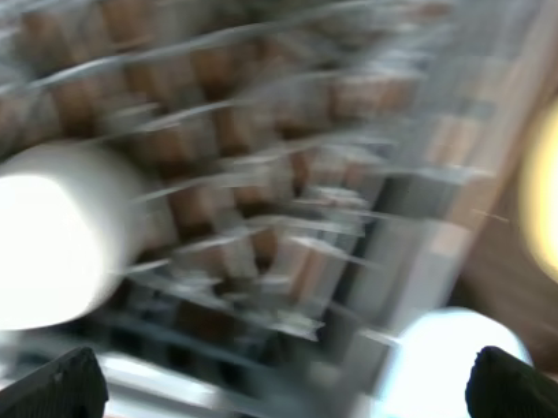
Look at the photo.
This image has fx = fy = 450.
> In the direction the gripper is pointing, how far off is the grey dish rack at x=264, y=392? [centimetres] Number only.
11.1
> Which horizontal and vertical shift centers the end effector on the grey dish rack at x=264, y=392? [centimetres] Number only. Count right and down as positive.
(-0.9, 12.9)
